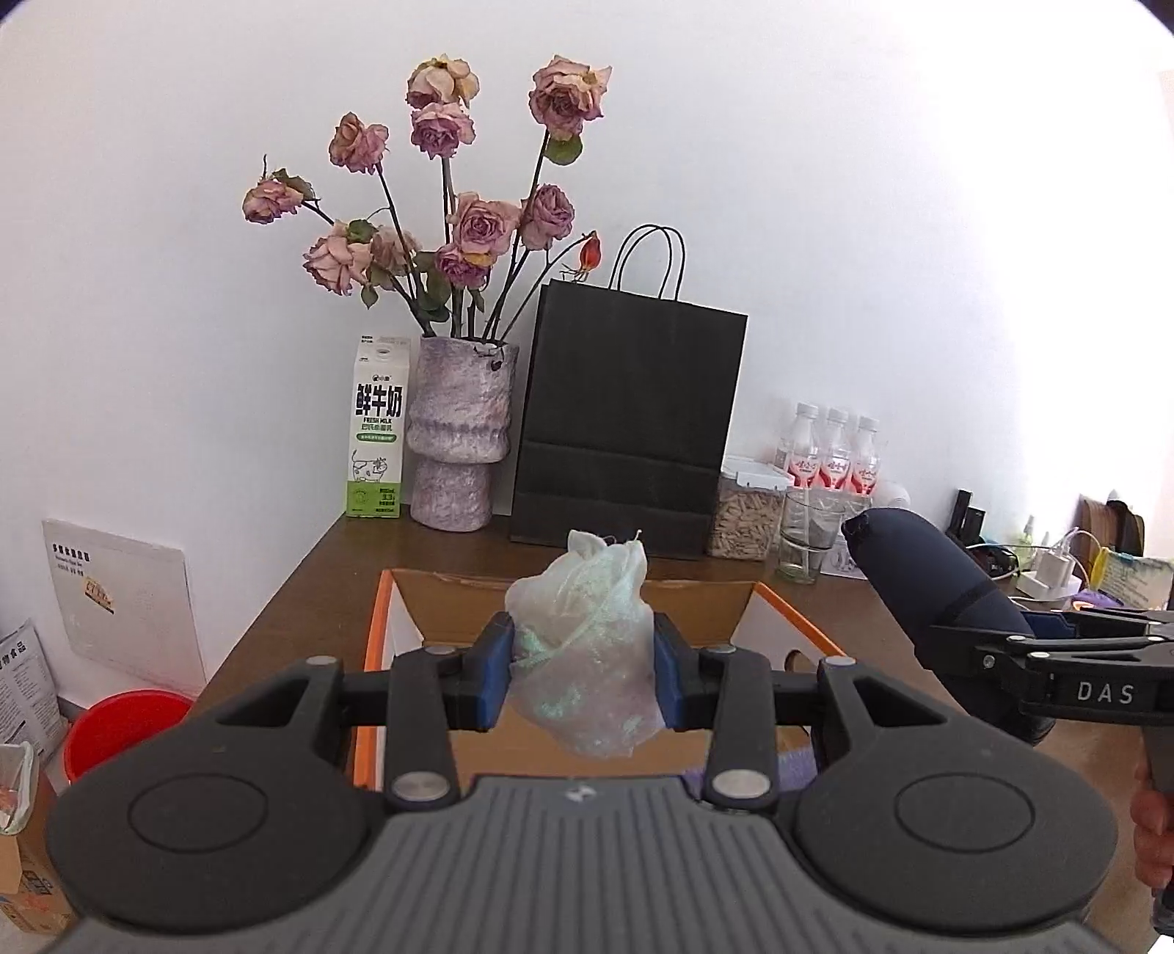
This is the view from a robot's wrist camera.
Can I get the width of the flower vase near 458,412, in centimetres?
12.8 centimetres.
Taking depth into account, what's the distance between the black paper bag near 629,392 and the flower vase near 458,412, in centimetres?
20.8 centimetres.
